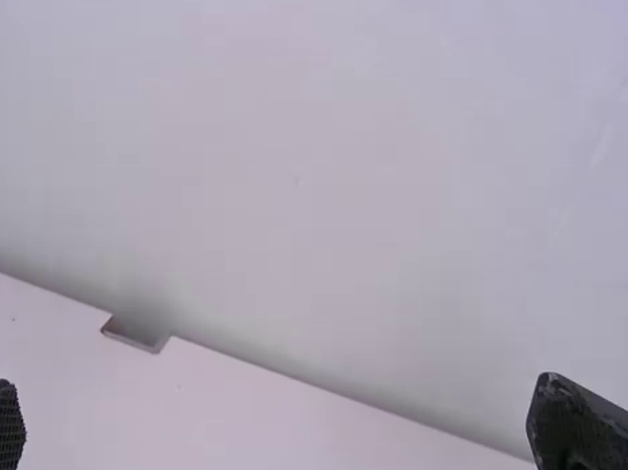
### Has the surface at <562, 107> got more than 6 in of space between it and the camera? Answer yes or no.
yes

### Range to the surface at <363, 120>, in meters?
That's 0.414 m.

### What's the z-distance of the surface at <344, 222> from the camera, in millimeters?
Roughly 458 mm.

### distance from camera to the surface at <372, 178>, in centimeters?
That's 43.4 cm.

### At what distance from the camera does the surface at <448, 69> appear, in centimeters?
About 38.4 cm from the camera.

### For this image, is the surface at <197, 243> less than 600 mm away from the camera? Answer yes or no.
yes

